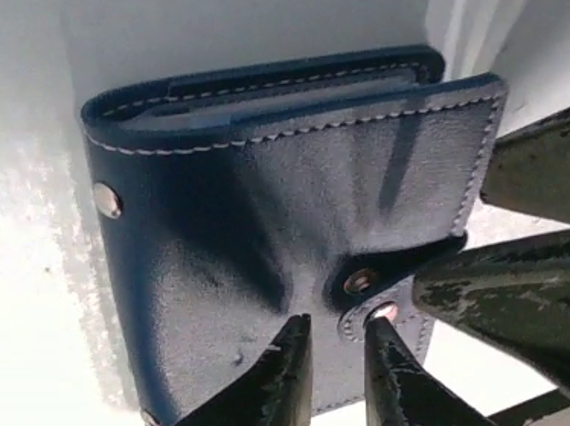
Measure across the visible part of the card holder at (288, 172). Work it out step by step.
Real size ≈ 7.8 cm
Opposite edges: (109, 264), (468, 213)
Apparent size = √((468 − 109)² + (264 − 213)²) = 363 px
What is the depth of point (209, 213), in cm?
11.6
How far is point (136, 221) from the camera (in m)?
0.113
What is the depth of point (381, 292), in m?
0.157
